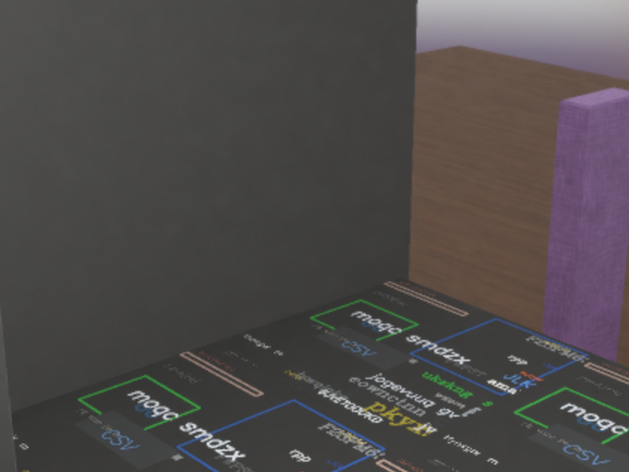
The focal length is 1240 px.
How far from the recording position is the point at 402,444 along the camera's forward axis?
3.645 feet

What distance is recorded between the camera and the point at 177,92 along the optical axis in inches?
47.30

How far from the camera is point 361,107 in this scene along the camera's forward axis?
4.496 feet

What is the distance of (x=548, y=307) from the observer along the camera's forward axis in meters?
1.980

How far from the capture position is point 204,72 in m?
1.217

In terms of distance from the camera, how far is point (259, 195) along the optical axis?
130.5 centimetres

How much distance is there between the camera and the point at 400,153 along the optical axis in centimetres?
143.1

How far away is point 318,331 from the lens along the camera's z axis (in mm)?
1341
